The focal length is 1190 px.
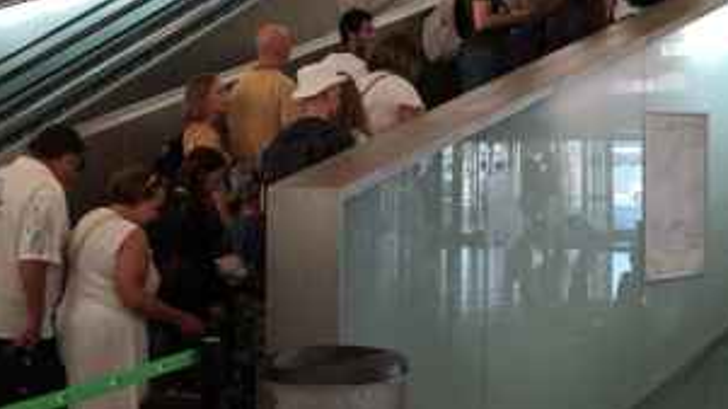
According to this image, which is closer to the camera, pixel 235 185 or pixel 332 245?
pixel 332 245

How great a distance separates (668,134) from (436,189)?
59.4 inches

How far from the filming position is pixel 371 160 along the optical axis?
4.19 meters

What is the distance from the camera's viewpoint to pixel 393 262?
4185 millimetres

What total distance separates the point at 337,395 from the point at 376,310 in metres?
0.57

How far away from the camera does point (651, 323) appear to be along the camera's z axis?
17.5 ft

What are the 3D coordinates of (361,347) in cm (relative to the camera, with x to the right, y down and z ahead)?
(-1, 46, 386)

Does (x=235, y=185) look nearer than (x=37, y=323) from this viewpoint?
No

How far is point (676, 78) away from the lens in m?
5.40

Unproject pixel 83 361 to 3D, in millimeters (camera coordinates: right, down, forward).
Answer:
(-1073, 600, 4570)

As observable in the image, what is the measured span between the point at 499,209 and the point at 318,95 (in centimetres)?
92

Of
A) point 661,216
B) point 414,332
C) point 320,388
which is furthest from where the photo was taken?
point 661,216

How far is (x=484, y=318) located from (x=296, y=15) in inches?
293

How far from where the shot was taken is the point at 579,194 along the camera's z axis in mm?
4916

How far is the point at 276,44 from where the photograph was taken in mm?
6353

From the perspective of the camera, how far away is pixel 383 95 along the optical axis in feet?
17.9

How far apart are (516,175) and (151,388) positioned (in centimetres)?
171

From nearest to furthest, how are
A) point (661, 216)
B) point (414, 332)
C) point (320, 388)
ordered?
point (320, 388) < point (414, 332) < point (661, 216)

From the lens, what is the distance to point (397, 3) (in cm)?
1159

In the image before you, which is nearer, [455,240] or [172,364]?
[172,364]

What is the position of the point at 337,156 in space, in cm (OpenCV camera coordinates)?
(-10, -18, 445)

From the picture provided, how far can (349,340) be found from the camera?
4.03m

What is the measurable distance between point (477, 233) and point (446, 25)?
222 cm
